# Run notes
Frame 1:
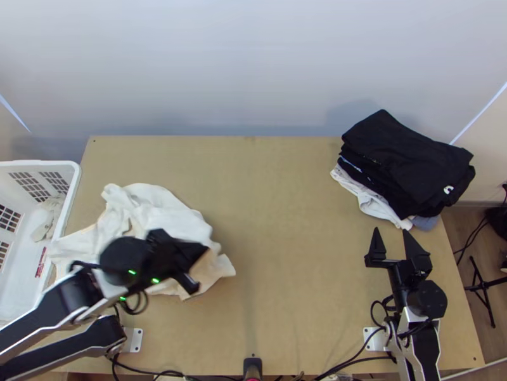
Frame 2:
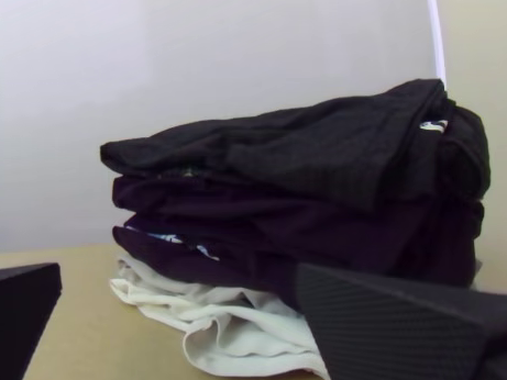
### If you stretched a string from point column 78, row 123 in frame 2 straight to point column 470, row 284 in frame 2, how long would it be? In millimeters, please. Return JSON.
{"value_mm": 624}

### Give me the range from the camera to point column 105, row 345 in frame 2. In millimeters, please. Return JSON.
{"value_mm": 302}

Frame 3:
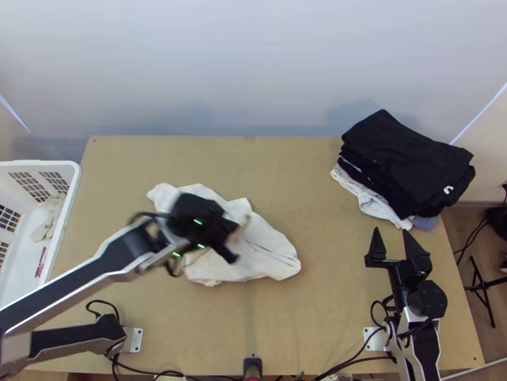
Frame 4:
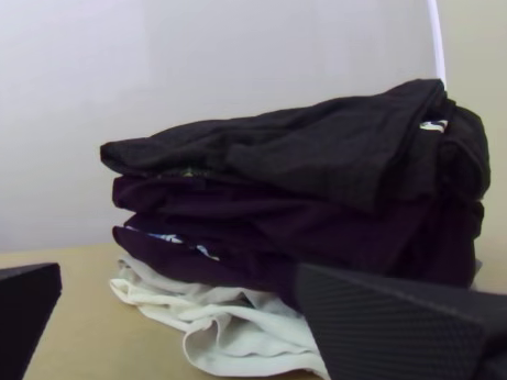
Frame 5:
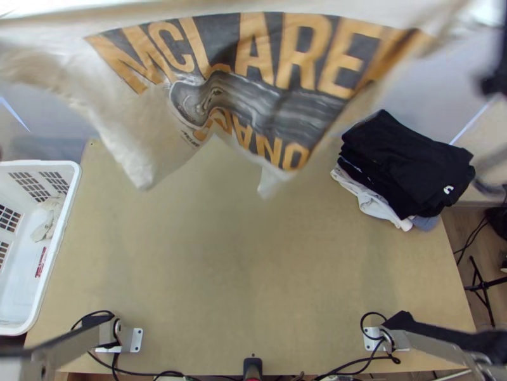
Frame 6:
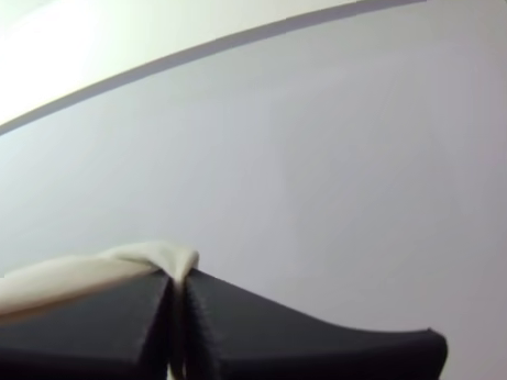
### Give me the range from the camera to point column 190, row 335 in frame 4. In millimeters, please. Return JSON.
{"value_mm": 279}

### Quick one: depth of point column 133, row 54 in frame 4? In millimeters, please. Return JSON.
{"value_mm": 599}

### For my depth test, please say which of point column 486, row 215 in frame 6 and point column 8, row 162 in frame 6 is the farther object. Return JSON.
{"value": "point column 8, row 162 in frame 6"}

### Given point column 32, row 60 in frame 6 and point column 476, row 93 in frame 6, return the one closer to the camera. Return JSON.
{"value": "point column 476, row 93 in frame 6"}

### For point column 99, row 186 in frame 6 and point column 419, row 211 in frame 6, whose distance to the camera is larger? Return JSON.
{"value": "point column 99, row 186 in frame 6"}

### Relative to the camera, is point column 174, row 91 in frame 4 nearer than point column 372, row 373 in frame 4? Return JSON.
{"value": false}

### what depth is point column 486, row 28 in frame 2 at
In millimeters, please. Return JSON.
{"value_mm": 717}

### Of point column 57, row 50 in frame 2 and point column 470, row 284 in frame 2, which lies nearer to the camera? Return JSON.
{"value": "point column 470, row 284 in frame 2"}

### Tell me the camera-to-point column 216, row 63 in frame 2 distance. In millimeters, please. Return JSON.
{"value_mm": 632}

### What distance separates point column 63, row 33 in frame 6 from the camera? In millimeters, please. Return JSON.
{"value_mm": 1029}

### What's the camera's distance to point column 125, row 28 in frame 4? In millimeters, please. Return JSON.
{"value_mm": 585}

